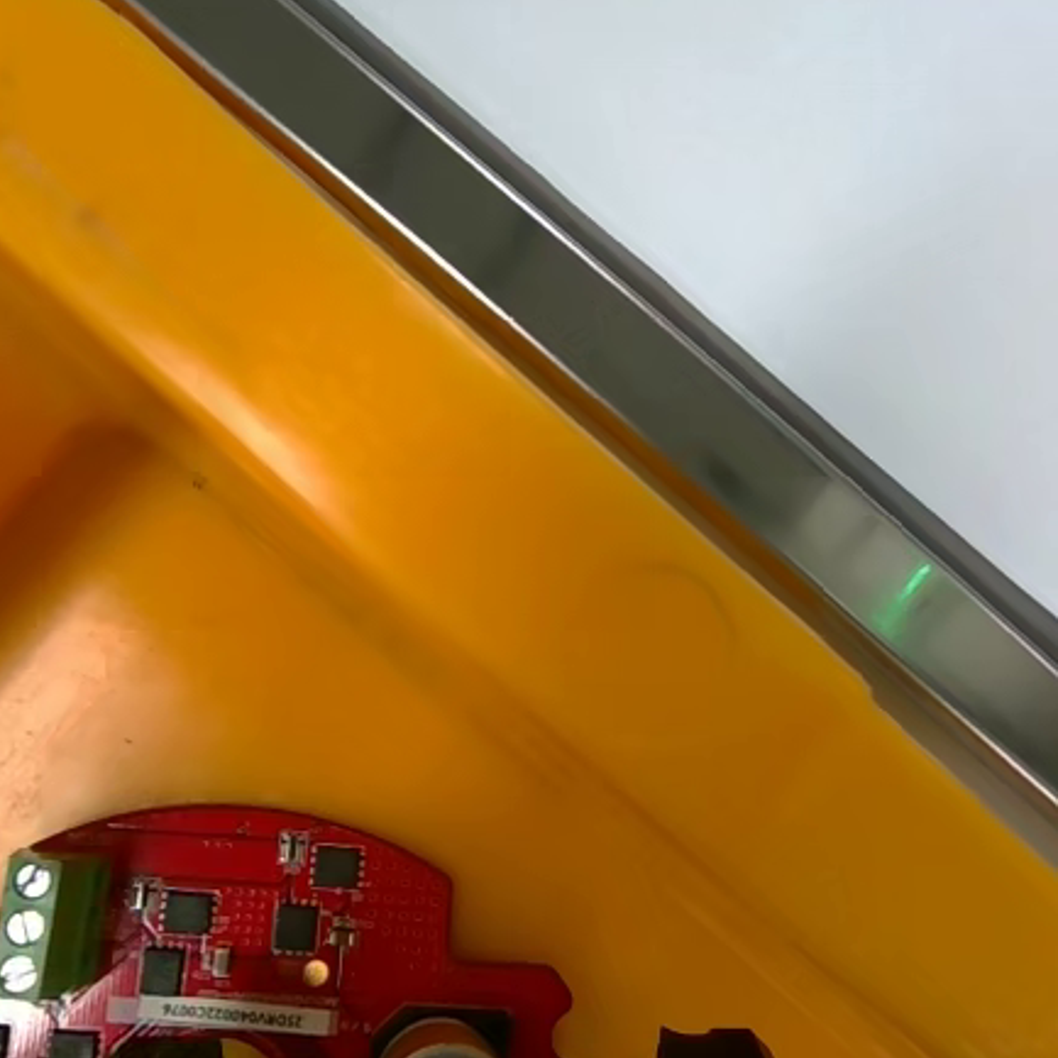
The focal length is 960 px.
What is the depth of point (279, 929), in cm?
12.0
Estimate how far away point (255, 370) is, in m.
0.061
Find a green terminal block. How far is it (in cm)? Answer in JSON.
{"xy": [50, 922], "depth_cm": 10.8}
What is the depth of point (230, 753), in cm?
12.4
